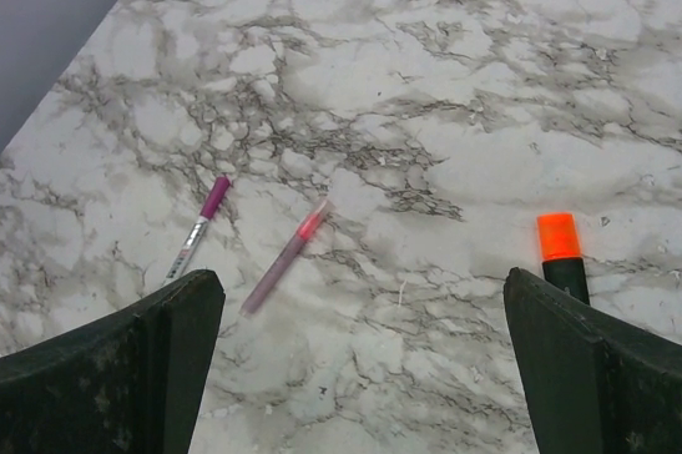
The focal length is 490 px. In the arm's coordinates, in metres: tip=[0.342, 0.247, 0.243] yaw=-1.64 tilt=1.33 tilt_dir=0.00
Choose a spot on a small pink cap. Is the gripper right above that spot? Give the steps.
Small pink cap: at (221, 183)
Spot straight below the gripper: (459, 378)
Error right in the image ≈ -0.207 m
Error up in the image ≈ 0.184 m
Image right, in the arm's axes = (cos(yaw), sin(yaw)) = (cos(-1.64), sin(-1.64)) = (-0.069, -0.998)
Image up, in the arm's axes = (-sin(yaw), cos(yaw)) = (0.998, -0.069)
Move = error right · image right + error up · image up = -0.207 · (-0.069, -0.998) + 0.184 · (0.998, -0.069) = (0.198, 0.194) m
Target = tip + move = (0.342, 0.247) + (0.198, 0.194) = (0.540, 0.441) m
Distance to move = √(0.198² + 0.194²) = 0.277 m
Lined up (within 0.02 m)? 0.277 ≥ 0.02, so no
